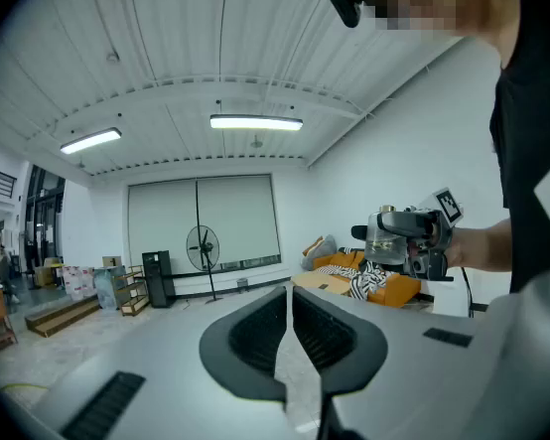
- Can you see the held jar?
- Yes
